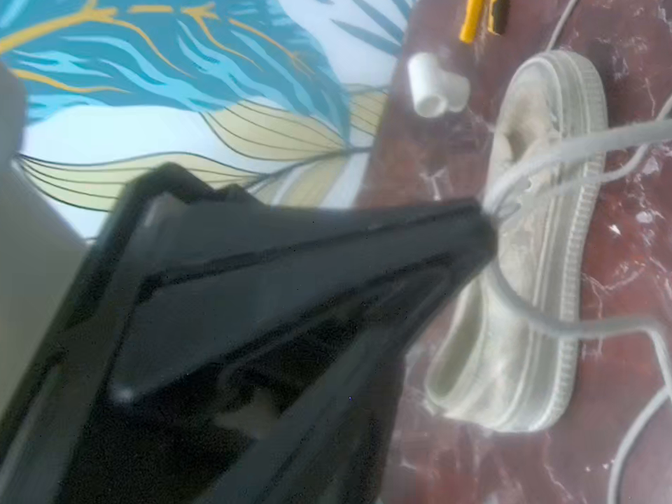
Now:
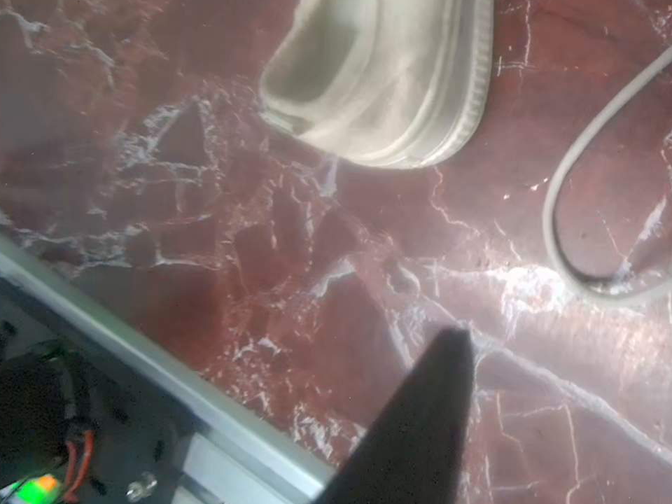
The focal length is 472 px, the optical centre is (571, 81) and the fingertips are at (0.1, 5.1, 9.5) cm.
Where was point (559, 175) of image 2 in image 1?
[618, 461]
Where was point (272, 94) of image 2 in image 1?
[429, 388]
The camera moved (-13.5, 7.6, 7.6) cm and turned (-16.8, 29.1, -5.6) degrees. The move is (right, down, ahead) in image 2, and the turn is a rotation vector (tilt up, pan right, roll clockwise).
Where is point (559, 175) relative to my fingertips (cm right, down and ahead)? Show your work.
Same point in image 1: (618, 461)
Lens distortion: small
With the camera's turn undone = (618, 461) rotated by (16.8, -29.1, 5.6) degrees = (349, 285)
Disparity in x = 349 − 559 = -210 px
Pixels from centre = 349 − 571 = -222 px
Depth = (focal length × move right − pixels from centre × move ahead) / disparity = (472 × (-13.5) − (-222) × 7.6) / (-210) = (-6372 − (-1687.2)) / (-210) = -4684.8 / (-210) = 22.3 cm
Right of the camera ≈ -0.6 cm
Down from the camera ≈ 4.1 cm
Offset = (right, down, depth) − fingertips = (-0.6, 4.1, 22.3) − (0.1, 5.1, 9.5) = (-0.7, -1.0, 12.8) cm
Would the fingertips close on that exact spot? no
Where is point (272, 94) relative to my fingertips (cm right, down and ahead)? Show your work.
Same point in image 1: (429, 388)
Lens distortion: small
With the camera's turn undone = (429, 388) rotated by (16.8, -29.1, 5.6) degrees = (108, 256)
Disparity in x = 108 − 272 = -164 px
Pixels from centre = 108 − 571 = -463 px
Depth = (focal length × move right − pixels from centre × move ahead) / disparity = (472 × (-13.5) − (-463) × 7.6) / (-164) = (-6372 − (-3518.8)) / (-164) = -2853.2 / (-164) = 17.4 cm
Right of the camera = (x − centre x) × depth / focal length = (272 − 571) × 17.4 / 472 = -11.0 cm
Down from the camera = (y − centre y) × depth / focal length = (94 − 81) × 17.4 / 472 = 0.5 cm
Offset = (right, down, depth) − fingertips = (-11.0, 0.5, 17.4) − (0.1, 5.1, 9.5) = (-11.1, -4.6, 7.9) cm
Would the fingertips close on that exact spot? no
